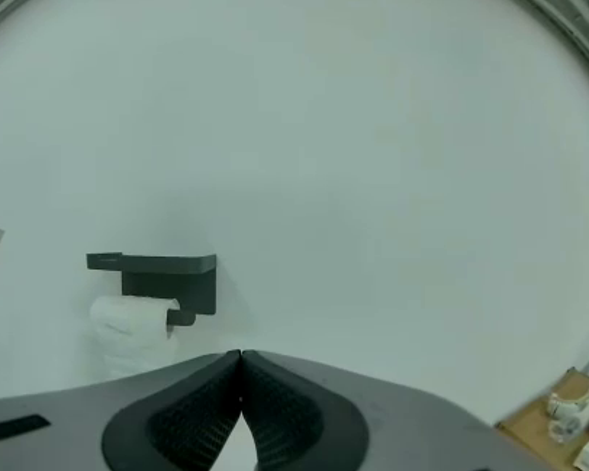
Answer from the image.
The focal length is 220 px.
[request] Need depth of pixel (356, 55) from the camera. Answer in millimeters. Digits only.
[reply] 390
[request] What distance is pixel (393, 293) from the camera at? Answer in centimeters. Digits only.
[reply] 37.0
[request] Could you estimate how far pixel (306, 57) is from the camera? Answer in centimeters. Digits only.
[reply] 37.1
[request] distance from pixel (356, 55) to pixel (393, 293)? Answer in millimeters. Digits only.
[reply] 466
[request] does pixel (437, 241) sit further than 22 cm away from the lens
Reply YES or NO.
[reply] YES
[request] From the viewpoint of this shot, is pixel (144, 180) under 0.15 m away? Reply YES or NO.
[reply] NO
